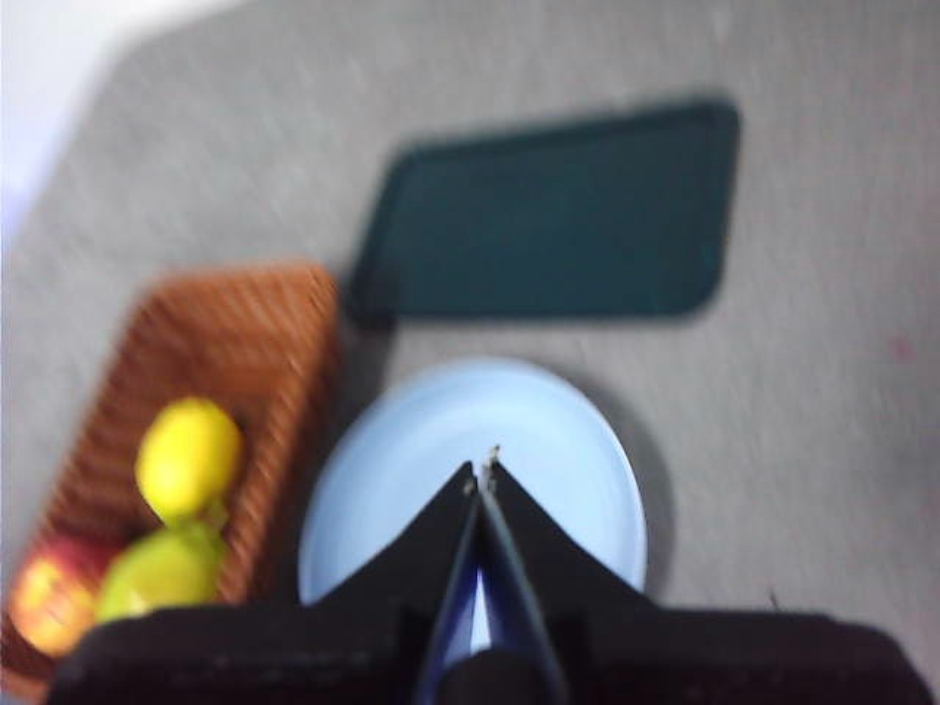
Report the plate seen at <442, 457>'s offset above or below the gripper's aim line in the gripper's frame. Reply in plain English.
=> The up/down offset of the plate seen at <442, 457> from the tool axis, in the gripper frame, is 13.4 centimetres down.
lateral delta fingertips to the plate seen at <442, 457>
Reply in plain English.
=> For the fingers to line up with the plate seen at <442, 457>, the hand should shift 2.4 centimetres to the left.
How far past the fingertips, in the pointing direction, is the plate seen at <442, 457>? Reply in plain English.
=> The remaining forward travel before the fingers are even with the plate seen at <442, 457> is 24.7 centimetres.
